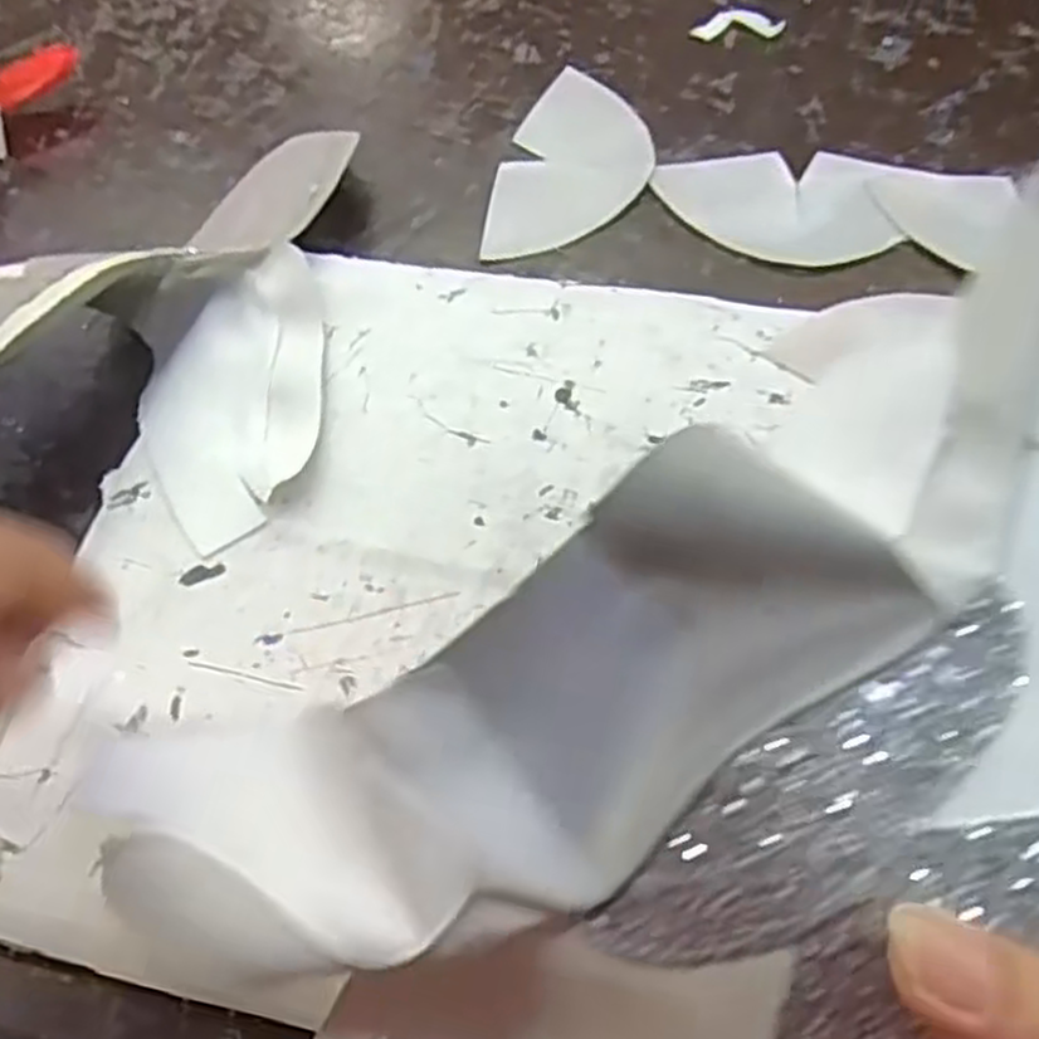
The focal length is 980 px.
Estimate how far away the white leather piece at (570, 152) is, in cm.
51.4
